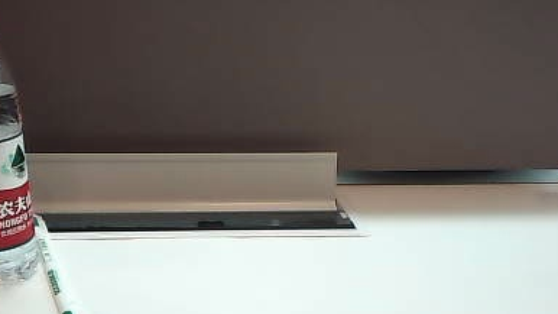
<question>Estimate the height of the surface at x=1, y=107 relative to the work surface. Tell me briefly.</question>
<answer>The surface at x=1, y=107 is 14.9cm above the work surface.</answer>
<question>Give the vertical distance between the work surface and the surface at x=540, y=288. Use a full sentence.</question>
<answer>Measured up from the work surface, the surface at x=540, y=288 is at 0.0cm.</answer>
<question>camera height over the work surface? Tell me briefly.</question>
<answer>The lens's height over the work surface is 25.6cm.</answer>
